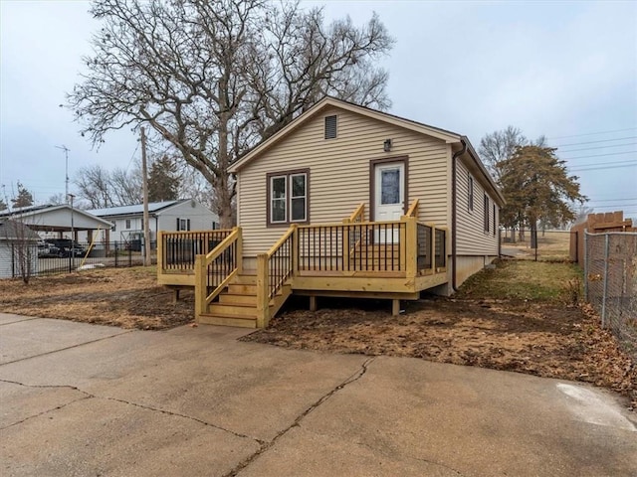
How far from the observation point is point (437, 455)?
2.58m

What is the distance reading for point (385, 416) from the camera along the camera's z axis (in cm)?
319

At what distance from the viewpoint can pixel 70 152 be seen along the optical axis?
3042 cm

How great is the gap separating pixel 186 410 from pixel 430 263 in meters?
5.43

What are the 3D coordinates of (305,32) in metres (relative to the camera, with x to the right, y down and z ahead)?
(-0.65, -9.99, 19.12)

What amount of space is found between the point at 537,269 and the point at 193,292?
1076cm

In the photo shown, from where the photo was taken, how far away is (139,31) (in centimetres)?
1595

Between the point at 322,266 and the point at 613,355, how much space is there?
18.4ft

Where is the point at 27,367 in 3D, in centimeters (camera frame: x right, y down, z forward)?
(-356, 158, 483)

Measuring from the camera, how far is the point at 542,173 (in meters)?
27.5

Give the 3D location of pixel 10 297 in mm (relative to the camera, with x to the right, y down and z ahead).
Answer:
(-8702, 1673, 11164)

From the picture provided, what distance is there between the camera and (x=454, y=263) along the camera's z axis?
889 centimetres

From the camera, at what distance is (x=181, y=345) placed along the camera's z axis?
5.67 metres

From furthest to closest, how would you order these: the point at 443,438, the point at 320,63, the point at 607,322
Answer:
1. the point at 320,63
2. the point at 607,322
3. the point at 443,438

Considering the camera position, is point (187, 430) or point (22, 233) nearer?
point (187, 430)

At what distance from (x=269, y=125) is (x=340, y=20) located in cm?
708

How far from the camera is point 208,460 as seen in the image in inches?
101

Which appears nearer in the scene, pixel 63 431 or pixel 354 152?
pixel 63 431

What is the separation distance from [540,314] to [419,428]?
185 inches

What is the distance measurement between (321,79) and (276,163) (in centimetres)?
1091

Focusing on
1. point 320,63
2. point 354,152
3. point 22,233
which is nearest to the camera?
point 354,152

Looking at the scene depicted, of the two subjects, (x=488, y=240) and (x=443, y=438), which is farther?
(x=488, y=240)

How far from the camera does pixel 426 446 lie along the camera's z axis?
2701mm
